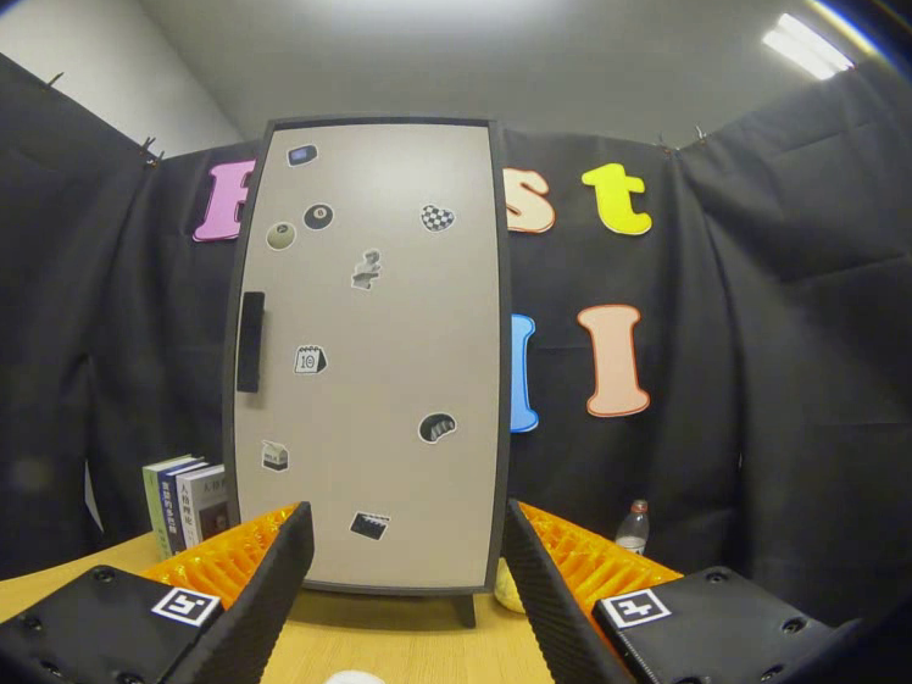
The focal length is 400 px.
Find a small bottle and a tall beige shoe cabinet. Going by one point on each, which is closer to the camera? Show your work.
Small bottle: pixel (632, 527), depth ≈ 59.4 cm
Tall beige shoe cabinet: pixel (373, 360), depth ≈ 50.3 cm
Depths: 50.3 < 59.4
Closer: tall beige shoe cabinet
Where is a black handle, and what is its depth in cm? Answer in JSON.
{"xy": [250, 340], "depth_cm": 49.0}
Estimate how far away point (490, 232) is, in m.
0.51
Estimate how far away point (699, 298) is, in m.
0.83
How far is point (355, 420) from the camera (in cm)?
50.0
